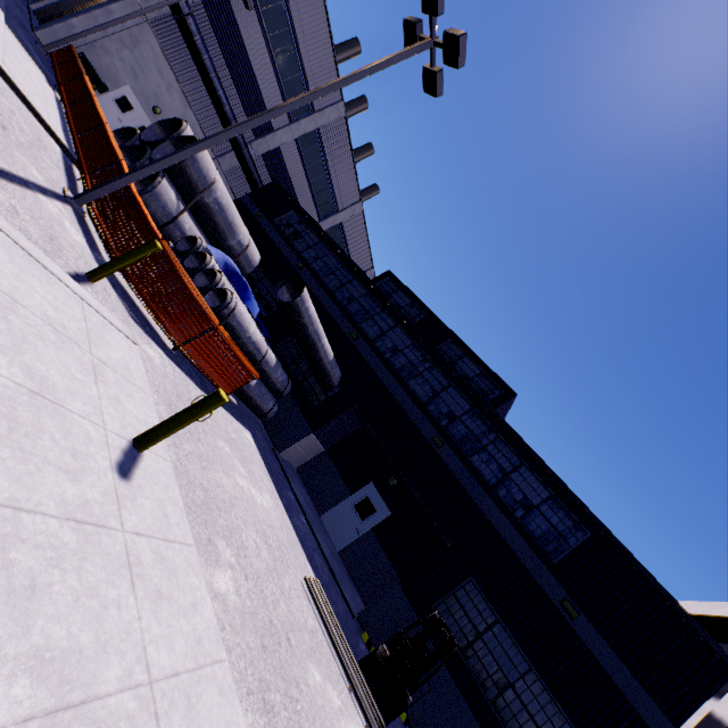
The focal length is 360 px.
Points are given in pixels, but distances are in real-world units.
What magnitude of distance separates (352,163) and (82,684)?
33452 millimetres

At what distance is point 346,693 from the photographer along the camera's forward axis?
678 cm

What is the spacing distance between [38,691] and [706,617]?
1904 centimetres

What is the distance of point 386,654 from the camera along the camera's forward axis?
26.8 ft

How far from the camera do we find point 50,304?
4.50 meters

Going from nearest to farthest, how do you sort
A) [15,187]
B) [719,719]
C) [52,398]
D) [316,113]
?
[52,398] → [15,187] → [719,719] → [316,113]

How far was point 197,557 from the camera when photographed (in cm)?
435

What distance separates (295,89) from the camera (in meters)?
24.4

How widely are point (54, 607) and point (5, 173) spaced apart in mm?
6802

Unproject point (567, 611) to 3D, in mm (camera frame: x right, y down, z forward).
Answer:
(5657, 6892, 10141)

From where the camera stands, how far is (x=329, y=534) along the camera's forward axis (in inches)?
560

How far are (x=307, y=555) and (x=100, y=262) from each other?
860 cm

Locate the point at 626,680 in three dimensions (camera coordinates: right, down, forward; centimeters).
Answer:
(671, 811, 932)

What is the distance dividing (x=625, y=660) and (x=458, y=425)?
7.60 metres

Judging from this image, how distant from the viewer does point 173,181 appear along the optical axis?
13562mm

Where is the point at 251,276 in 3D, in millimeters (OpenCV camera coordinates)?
(-6219, -4830, 20203)

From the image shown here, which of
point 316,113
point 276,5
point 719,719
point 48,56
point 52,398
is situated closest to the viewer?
point 52,398

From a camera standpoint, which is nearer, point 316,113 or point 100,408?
point 100,408

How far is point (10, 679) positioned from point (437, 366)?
14.2m

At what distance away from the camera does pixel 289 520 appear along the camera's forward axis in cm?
1013

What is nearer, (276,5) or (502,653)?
(502,653)

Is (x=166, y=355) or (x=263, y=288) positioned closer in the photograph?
(x=166, y=355)

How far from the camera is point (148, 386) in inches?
232
